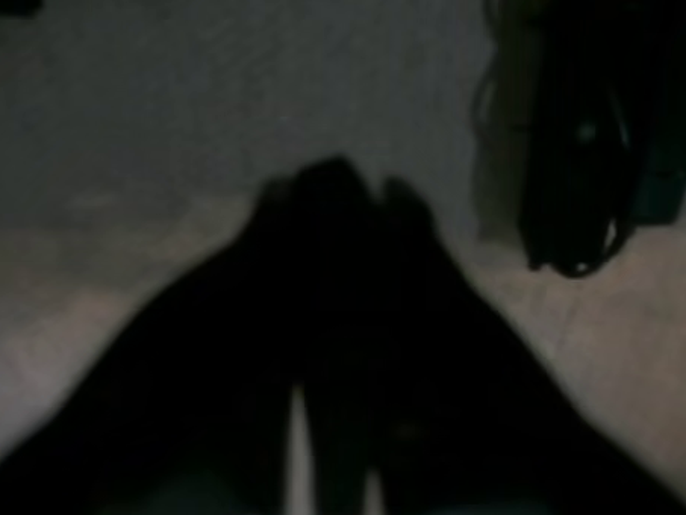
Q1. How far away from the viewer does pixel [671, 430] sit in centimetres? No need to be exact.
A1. 104

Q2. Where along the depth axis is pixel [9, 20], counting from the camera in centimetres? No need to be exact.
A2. 74

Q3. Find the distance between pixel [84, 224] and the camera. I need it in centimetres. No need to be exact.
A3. 88

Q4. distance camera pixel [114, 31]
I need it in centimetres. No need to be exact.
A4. 75

